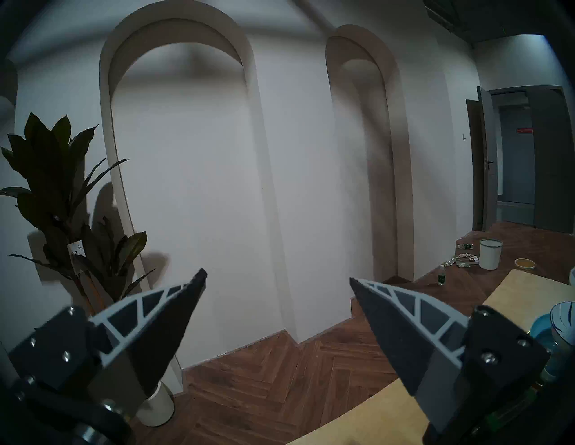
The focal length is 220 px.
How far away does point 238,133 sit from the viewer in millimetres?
1331

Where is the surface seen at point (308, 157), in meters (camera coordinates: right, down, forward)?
(0.161, -0.396, 1.340)

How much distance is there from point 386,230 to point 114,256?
2.083m

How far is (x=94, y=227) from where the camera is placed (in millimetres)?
891

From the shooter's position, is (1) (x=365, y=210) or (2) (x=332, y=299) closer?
(2) (x=332, y=299)

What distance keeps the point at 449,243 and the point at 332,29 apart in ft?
7.865

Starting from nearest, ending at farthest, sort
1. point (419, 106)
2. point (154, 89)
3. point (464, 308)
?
point (154, 89), point (464, 308), point (419, 106)

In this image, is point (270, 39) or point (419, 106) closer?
point (270, 39)

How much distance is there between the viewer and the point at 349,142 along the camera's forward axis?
171.4 centimetres

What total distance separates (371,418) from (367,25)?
7.320ft

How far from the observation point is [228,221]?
1.381 meters

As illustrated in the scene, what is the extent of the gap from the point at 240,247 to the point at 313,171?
2.235ft

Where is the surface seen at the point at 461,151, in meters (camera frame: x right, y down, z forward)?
(2.399, -0.932, 2.588)

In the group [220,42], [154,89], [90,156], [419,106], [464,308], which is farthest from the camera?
[419,106]

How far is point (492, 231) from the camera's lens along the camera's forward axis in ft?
9.038

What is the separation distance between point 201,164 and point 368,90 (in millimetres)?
1523

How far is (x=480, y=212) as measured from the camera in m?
2.883

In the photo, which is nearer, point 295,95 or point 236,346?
point 295,95

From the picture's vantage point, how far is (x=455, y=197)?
220.4 cm

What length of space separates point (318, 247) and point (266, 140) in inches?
29.74

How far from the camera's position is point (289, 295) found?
1.436 meters

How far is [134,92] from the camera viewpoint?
1054mm

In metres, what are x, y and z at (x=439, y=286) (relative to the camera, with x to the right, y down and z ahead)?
(1.450, 0.609, 1.838)
